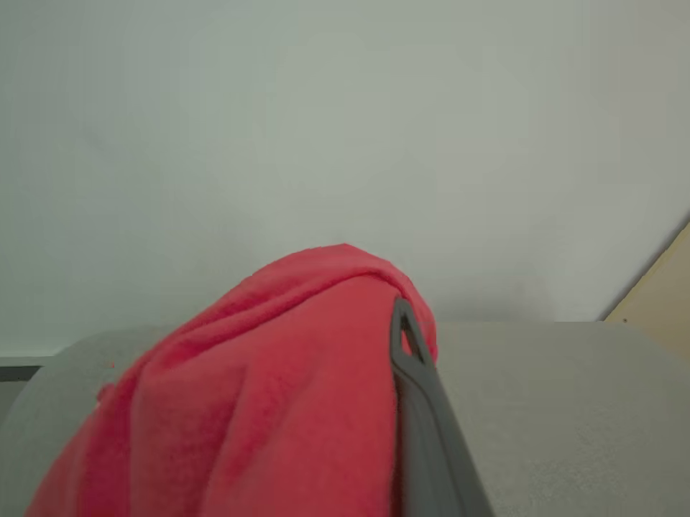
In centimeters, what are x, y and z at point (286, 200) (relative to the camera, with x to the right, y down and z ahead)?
(-8.7, -8.6, 54.8)

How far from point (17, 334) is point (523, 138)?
0.86 m

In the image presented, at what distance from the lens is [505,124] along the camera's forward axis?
0.55 m

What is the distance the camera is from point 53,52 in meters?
0.40

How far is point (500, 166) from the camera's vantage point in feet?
1.93

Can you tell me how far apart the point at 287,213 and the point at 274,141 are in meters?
0.11

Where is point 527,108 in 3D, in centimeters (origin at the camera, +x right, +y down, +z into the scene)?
(28.9, -24.0, 54.0)

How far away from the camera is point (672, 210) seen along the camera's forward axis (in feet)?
2.18

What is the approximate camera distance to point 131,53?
416 mm

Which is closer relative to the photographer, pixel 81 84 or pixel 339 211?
pixel 81 84

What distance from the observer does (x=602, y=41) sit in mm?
499

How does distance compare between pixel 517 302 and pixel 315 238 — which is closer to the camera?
pixel 315 238

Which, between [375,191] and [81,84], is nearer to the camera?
[81,84]

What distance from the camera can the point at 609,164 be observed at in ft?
1.94

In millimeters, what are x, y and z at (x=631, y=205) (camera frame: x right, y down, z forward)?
(578, -112, 646)

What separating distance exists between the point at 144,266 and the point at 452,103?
1.695 feet

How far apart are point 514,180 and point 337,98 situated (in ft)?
1.14

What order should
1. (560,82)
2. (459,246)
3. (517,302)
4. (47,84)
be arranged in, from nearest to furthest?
(47,84)
(560,82)
(459,246)
(517,302)

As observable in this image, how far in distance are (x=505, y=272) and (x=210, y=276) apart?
589 mm

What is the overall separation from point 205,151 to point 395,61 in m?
0.27

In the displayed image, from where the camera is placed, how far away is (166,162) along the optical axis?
0.49 metres

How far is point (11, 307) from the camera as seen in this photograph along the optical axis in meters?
0.55

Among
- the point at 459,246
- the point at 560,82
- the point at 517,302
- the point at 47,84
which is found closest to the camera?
the point at 47,84
